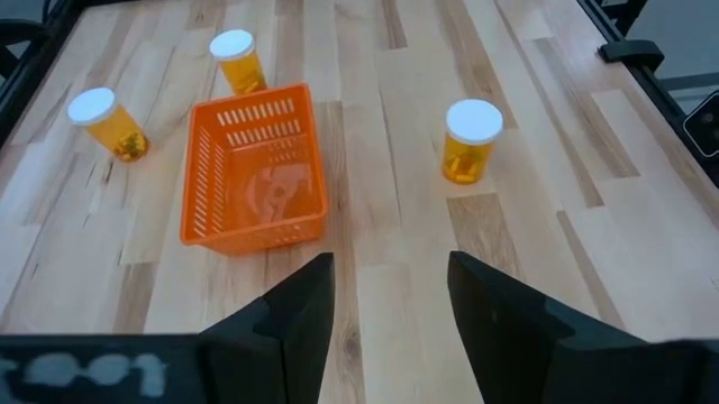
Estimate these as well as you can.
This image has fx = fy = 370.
### If y grows downward from the top of the photo, does the pill bottle at pixel (475, 122) have a bigger y than the cap at pixel (233, 44)?
Yes.

### Listing them right to left as the camera sees them, which should I name first, the pill bottle at pixel (475, 122) or the cap at pixel (233, 44)?
The pill bottle.

### For someone standing opposite the camera and facing it, is the pill bottle at pixel (475, 122) to their left or right of the cap at pixel (233, 44)?
Left.

